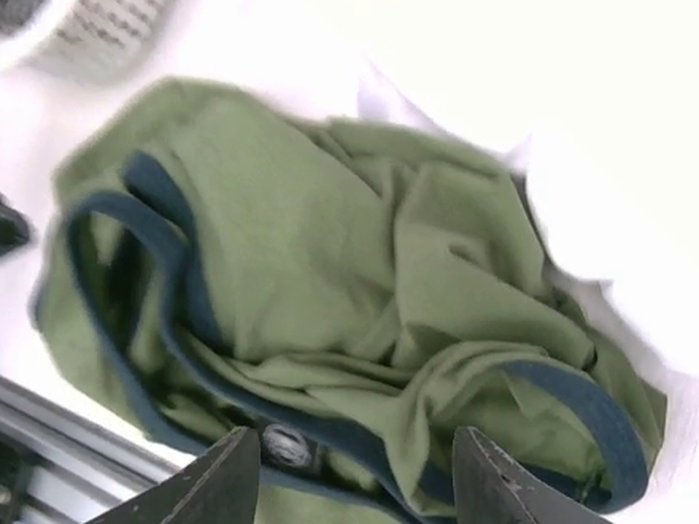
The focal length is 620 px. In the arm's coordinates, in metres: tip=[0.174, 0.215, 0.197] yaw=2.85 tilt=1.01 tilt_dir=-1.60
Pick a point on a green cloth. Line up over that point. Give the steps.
Green cloth: pixel (367, 286)
Where the gripper would land: (498, 420)
Error right in the image ≈ -0.049 m
Error up in the image ≈ 0.062 m
Image right, in the arm's axes = (cos(yaw), sin(yaw)) = (cos(2.85), sin(2.85)) = (-0.958, 0.287)
Image up, in the arm's axes = (-sin(yaw), cos(yaw)) = (-0.287, -0.958)
Move = error right × image right + error up × image up = -0.049 × (-0.958, 0.287) + 0.062 × (-0.287, -0.958) = (0.029, -0.073) m
Goal = tip + move = (0.174, 0.215) + (0.029, -0.073) = (0.203, 0.142) m
Length of the move = √(0.029² + (-0.073)²) = 0.079 m
Already lined up (within 0.02 m)? 0.079 ≥ 0.02, so no
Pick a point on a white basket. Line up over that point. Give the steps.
White basket: pixel (100, 16)
Where the gripper would land: (498, 420)
Error right in the image ≈ -0.219 m
Error up in the image ≈ 0.235 m
Image right, in the arm's axes = (cos(yaw), sin(yaw)) = (cos(2.85), sin(2.85)) = (-0.958, 0.287)
Image up, in the arm's axes = (-sin(yaw), cos(yaw)) = (-0.287, -0.958)
Move = error right × image right + error up × image up = -0.219 × (-0.958, 0.287) + 0.235 × (-0.287, -0.958) = (0.142, -0.288) m
Goal = tip + move = (0.174, 0.215) + (0.142, -0.288) = (0.316, -0.073) m
Length of the move = √(0.142² + (-0.288)²) = 0.321 m
Already lined up (within 0.02 m)? 0.321 ≥ 0.02, so no
